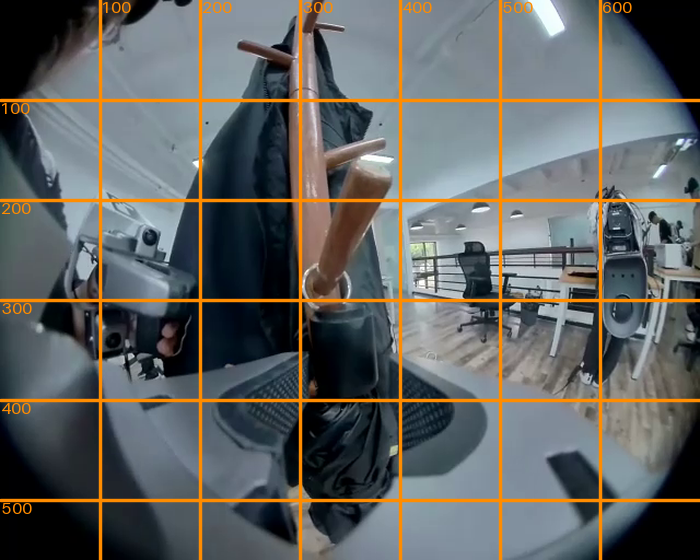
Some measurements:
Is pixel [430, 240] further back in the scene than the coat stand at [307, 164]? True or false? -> True
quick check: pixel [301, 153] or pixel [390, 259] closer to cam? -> Pixel [301, 153]
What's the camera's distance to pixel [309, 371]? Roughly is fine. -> 101 millimeters
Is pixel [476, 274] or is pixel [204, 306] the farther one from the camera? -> Pixel [476, 274]
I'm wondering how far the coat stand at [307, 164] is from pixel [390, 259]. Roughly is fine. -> 4316 millimeters
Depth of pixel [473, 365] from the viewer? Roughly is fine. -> 1218 millimeters
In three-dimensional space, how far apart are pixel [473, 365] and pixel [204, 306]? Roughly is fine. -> 1865 millimeters
